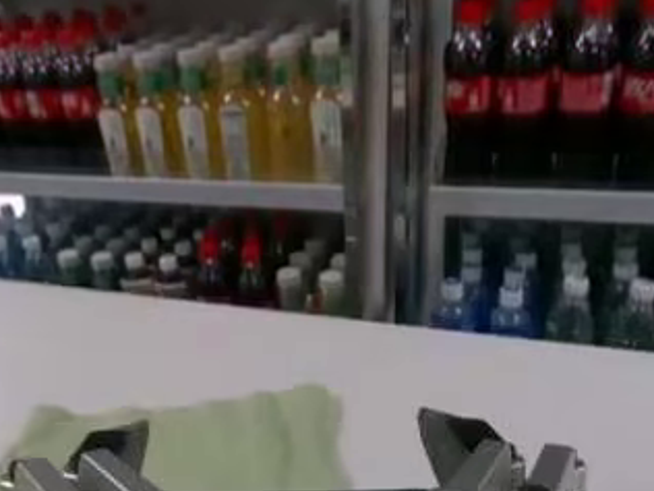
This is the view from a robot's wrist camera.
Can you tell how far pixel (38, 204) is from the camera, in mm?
Roughly 1466 mm
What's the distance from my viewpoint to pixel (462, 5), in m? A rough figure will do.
Roughly 0.91 m
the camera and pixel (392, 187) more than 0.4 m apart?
Yep
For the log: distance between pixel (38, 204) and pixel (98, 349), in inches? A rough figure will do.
Roughly 45 in
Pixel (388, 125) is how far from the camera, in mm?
Roughly 852 mm
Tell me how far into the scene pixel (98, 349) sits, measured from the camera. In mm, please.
Roughly 453 mm
